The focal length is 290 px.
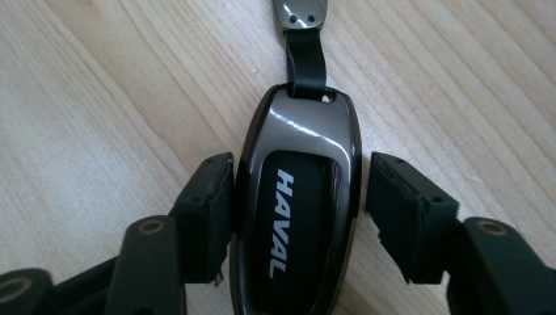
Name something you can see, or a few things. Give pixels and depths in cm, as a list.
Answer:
- car key fob (298,217): 7.9 cm
- short black strap (306,62): 9.3 cm

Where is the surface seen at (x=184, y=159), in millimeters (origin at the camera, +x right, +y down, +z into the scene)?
(-36, 1, 110)

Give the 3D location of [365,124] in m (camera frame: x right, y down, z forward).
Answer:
(0.034, -0.013, 0.110)

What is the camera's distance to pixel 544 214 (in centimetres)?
10.7

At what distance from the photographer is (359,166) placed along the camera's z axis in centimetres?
8.1

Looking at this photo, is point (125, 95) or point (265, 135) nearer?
point (265, 135)

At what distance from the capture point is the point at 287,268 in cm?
8.0

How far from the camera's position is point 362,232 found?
0.354 feet

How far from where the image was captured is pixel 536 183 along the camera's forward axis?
0.353 ft

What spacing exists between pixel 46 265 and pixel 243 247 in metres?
0.086

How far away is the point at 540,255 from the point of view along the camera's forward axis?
0.106 m

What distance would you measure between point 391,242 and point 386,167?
21mm

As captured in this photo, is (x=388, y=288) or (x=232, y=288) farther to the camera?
(x=388, y=288)

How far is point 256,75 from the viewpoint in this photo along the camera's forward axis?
111 mm

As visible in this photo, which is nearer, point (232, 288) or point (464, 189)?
point (232, 288)

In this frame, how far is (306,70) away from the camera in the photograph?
0.301ft

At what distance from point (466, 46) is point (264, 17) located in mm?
80

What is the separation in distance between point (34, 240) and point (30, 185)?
2.1 centimetres
